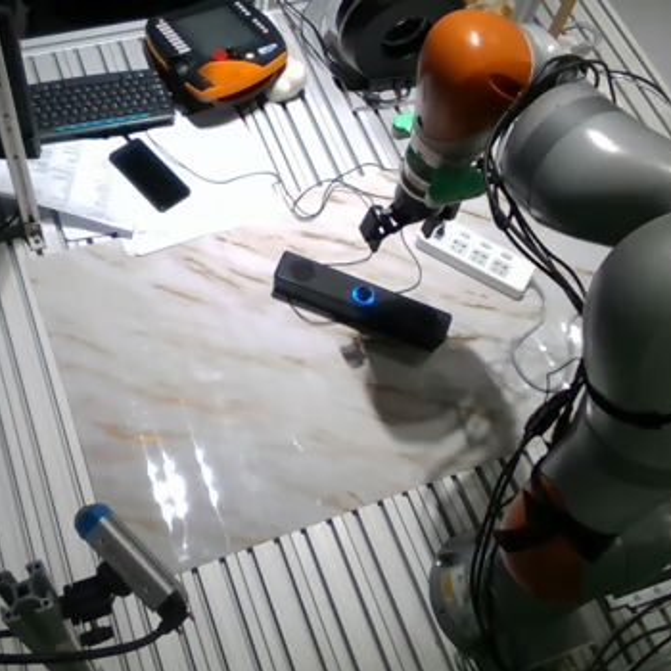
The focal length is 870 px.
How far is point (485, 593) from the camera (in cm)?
117.2
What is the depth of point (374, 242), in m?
1.301
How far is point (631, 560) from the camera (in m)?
0.957
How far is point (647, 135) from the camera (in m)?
0.823
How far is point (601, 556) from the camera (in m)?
0.926
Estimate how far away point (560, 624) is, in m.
1.138
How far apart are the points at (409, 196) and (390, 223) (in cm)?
8.0
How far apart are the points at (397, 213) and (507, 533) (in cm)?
48.2
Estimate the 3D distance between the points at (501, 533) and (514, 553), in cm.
2.9
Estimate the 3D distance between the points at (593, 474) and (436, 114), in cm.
44.6
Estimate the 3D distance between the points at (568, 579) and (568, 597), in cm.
3.0
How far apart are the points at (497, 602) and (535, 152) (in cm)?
61.2
